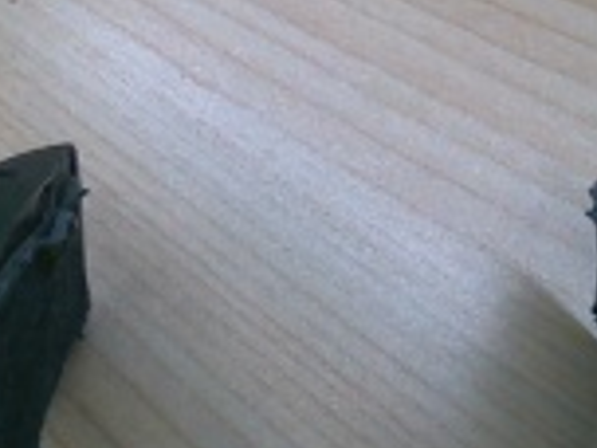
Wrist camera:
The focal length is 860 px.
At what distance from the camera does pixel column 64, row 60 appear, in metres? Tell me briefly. About 0.123 meters.
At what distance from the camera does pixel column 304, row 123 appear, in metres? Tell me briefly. About 0.122 meters.
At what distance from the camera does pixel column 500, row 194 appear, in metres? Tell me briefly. About 0.119 meters.
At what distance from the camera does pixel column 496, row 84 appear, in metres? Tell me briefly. About 0.127 meters.
